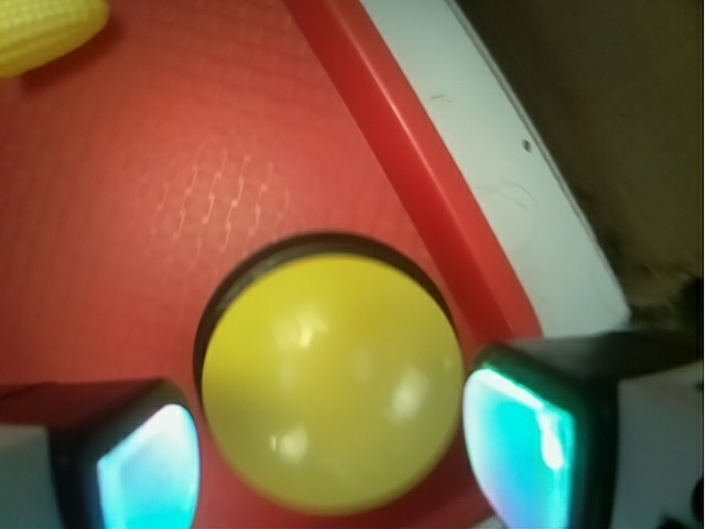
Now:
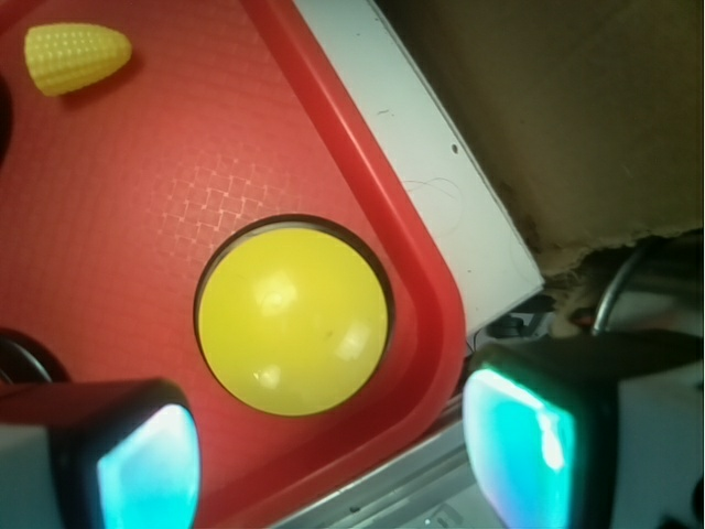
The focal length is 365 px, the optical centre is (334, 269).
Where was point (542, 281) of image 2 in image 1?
[627, 312]
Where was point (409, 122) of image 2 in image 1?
[469, 110]
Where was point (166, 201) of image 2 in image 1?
[155, 212]
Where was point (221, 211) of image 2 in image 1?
[229, 225]
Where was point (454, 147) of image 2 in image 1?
[525, 142]
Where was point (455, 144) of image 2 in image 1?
[526, 140]
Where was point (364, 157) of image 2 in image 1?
[422, 155]
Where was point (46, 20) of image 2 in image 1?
out of view
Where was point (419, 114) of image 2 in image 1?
[481, 99]
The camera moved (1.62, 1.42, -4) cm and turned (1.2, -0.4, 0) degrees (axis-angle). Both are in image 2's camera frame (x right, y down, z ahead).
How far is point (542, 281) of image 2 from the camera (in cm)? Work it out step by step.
In image 1: (627, 312)
Lens distortion: too large to triangulate
Depth ≈ 17.9 cm
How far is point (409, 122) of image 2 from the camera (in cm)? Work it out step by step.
In image 1: (469, 110)
Lens distortion: small
With the camera's turn undone = (469, 110) rotated by (-1.2, 0.4, 0) degrees = (471, 119)
Parallax in x = 471 − 409 = 62 px
Pixels from centre = 471 − 334 = 137 px
Depth = (focal length × move right − pixels from centre × move ahead) ÷ parallax = (365 × 1.62 − 137 × (-4)) ÷ 62 = (591.3 − (-548)) ÷ 62 = 1139.3 ÷ 62 = 18.4 cm
